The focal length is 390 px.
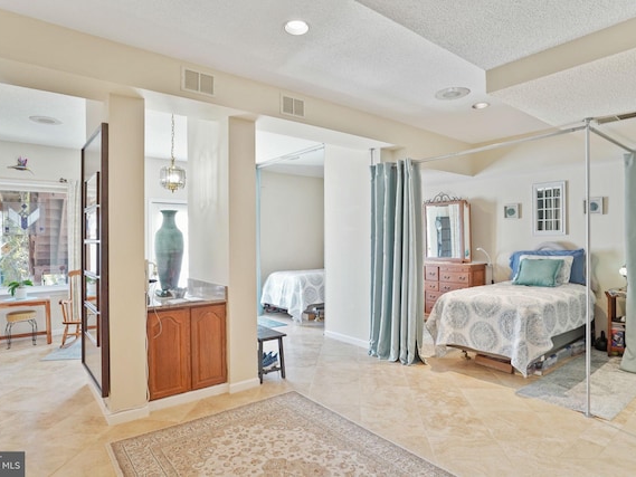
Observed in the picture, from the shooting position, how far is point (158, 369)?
9.89ft

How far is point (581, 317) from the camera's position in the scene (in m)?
4.33

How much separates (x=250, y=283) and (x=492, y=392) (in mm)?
2273

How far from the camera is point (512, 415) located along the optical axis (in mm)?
2942

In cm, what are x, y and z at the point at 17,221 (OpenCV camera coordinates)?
(-417, -23, 527)

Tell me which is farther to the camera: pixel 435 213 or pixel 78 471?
pixel 435 213

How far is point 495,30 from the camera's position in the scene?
2.19 meters

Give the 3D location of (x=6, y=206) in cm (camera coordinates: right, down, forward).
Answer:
(-426, -44, 520)

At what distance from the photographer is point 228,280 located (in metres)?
3.34

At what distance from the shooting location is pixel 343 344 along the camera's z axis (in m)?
4.89

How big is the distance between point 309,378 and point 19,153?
4.81 m

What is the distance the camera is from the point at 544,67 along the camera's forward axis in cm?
246

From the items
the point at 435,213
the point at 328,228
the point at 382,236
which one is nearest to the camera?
the point at 382,236

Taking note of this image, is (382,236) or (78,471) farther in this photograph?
(382,236)

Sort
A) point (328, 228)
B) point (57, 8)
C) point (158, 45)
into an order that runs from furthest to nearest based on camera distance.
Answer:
point (328, 228)
point (158, 45)
point (57, 8)

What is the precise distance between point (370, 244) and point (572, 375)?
7.66 feet

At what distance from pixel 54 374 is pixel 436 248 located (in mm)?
5361

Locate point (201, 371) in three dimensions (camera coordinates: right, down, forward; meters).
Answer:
(-0.97, 1.11, 3.22)

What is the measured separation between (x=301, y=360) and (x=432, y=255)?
3181 millimetres

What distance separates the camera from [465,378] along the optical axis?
372cm

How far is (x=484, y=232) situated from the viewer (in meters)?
5.98

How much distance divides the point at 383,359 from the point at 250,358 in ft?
5.15

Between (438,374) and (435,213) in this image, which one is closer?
(438,374)
